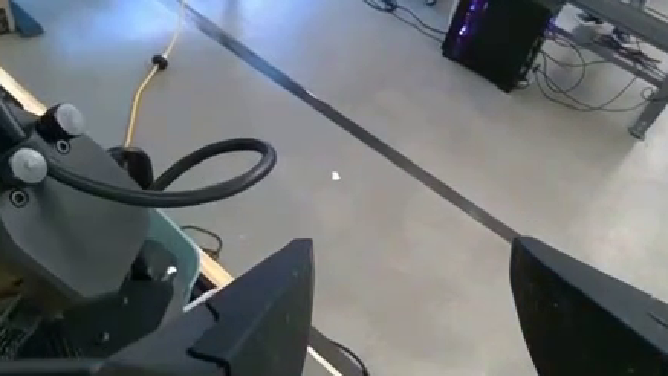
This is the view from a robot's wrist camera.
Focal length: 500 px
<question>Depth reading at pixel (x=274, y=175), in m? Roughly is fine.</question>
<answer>1.8 m</answer>
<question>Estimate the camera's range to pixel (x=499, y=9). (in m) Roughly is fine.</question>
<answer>2.5 m</answer>
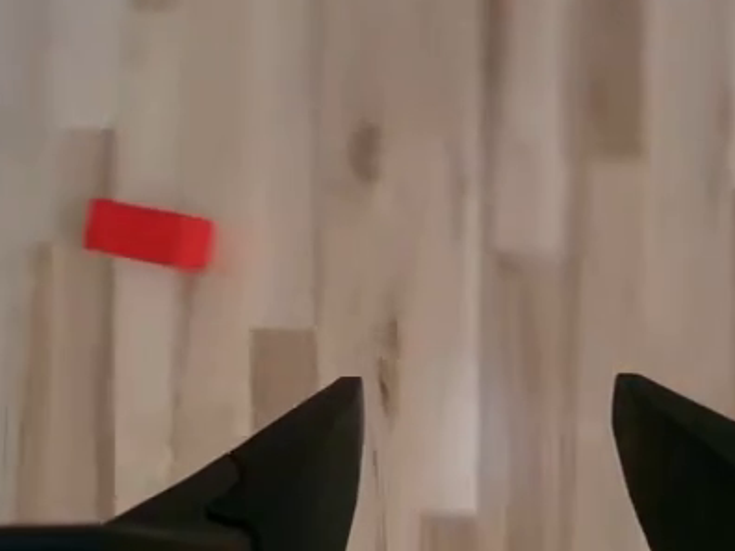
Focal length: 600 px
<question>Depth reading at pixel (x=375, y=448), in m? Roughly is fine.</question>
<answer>0.3 m</answer>
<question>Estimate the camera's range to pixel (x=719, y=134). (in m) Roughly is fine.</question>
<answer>0.3 m</answer>
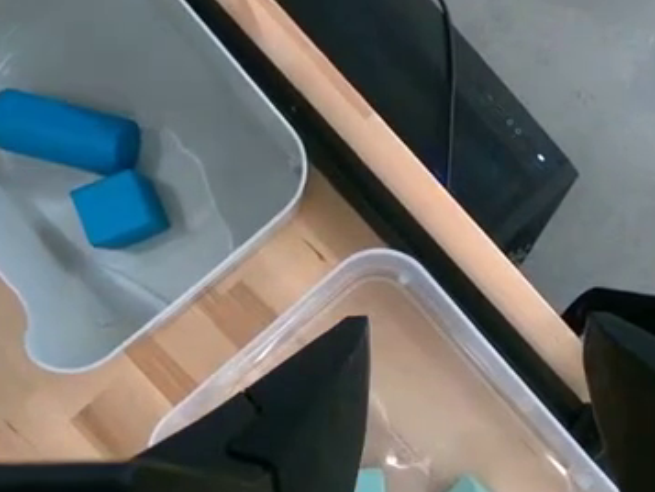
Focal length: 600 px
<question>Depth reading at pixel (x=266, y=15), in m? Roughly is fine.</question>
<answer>0.3 m</answer>
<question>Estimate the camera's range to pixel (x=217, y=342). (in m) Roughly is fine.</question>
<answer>0.3 m</answer>
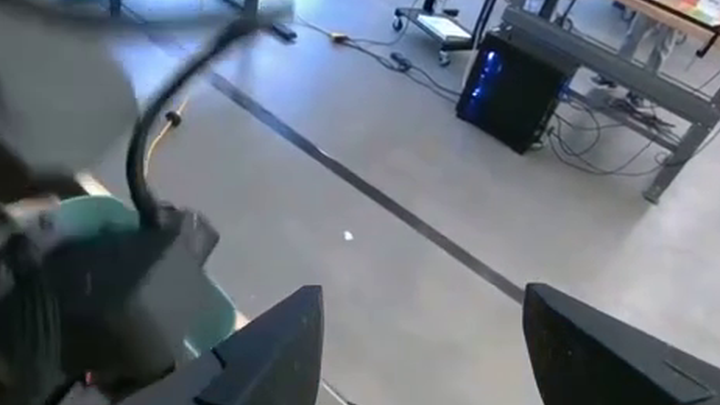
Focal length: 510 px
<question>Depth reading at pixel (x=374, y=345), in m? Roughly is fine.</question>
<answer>1.5 m</answer>
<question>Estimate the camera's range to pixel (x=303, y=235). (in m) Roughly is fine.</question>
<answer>1.9 m</answer>
